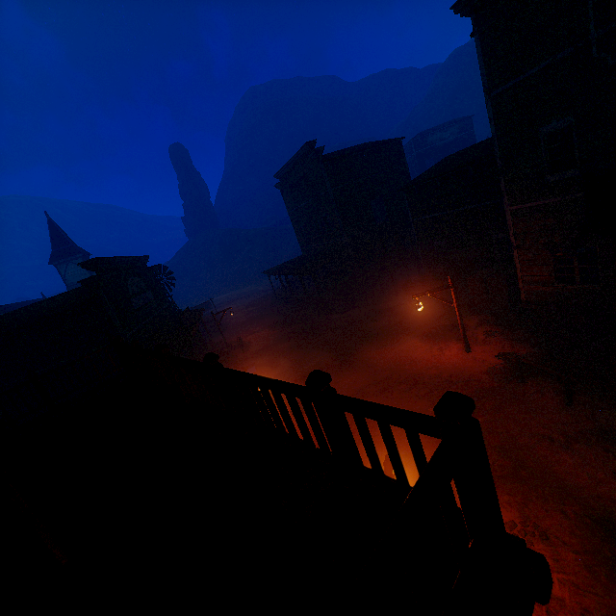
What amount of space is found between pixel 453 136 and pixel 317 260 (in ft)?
139

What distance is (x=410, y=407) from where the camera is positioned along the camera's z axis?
10812 millimetres

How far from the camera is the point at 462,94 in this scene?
75.6 metres

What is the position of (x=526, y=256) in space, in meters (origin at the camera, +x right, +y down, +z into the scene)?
(8.51, -2.00, 11.97)

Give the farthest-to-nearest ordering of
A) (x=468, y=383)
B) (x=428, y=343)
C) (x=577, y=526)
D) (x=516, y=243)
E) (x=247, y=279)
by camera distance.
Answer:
1. (x=247, y=279)
2. (x=428, y=343)
3. (x=516, y=243)
4. (x=468, y=383)
5. (x=577, y=526)

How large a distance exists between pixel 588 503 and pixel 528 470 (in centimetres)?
116

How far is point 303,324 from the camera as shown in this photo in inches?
958

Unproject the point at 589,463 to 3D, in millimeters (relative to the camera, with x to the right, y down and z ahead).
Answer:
(6363, 3513, 6961)

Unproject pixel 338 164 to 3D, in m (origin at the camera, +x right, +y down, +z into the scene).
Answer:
(2.40, -11.38, 24.36)

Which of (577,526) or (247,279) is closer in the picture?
(577,526)

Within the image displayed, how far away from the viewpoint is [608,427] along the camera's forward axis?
757cm

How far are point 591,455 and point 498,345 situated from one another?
5.87m

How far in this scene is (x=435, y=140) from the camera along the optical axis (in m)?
52.1

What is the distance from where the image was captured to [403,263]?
921 inches

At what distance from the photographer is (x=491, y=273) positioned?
15.3 meters

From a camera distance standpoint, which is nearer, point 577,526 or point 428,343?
point 577,526

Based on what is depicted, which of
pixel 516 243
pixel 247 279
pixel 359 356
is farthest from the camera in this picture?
pixel 247 279

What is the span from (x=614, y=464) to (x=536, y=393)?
2812 millimetres

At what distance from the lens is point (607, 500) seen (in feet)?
20.2

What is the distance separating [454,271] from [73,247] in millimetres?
44897

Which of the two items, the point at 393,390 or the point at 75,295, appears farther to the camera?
the point at 75,295

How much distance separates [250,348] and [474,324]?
15.0m

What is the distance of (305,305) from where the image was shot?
28.7m
